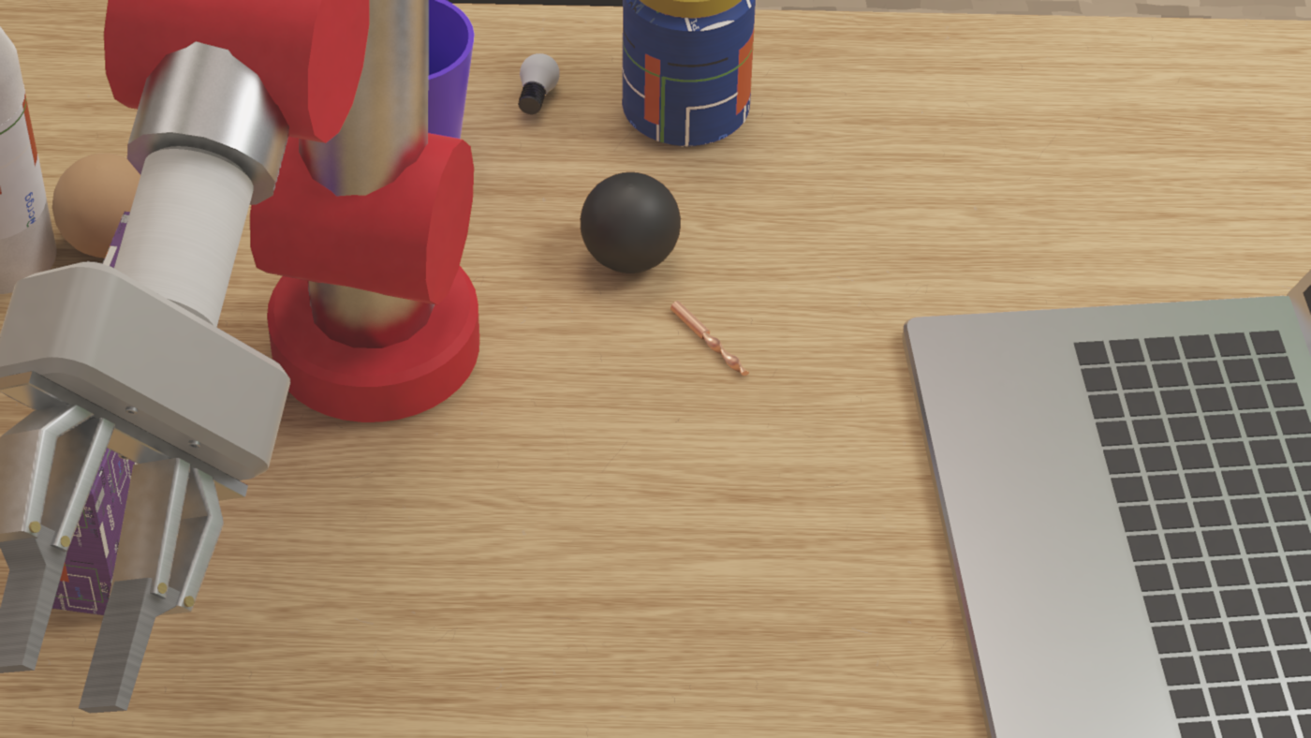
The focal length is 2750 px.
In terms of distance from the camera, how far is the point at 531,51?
1633 millimetres

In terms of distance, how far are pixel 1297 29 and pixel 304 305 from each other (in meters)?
0.634

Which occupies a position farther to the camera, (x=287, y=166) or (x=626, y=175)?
(x=626, y=175)

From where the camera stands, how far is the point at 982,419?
1.421m

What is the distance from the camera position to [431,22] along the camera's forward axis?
154.6 centimetres

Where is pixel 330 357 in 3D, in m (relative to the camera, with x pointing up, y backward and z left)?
(0.006, -1.413, 0.167)

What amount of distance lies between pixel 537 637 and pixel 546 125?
0.371 m

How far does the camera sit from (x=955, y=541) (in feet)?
4.477

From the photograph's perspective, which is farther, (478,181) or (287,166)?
(478,181)

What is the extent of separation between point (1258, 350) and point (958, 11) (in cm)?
166.5

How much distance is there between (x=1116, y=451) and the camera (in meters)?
1.405

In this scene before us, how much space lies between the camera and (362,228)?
1346mm

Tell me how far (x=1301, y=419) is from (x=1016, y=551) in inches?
7.04

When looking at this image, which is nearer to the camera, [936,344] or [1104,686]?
[1104,686]

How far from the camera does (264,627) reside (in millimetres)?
1337

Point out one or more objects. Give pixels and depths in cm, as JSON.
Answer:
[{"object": "laptop", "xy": [1127, 512], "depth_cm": 137.8}]

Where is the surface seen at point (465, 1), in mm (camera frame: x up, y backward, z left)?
(404, -3026, 208)

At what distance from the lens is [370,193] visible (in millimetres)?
1345
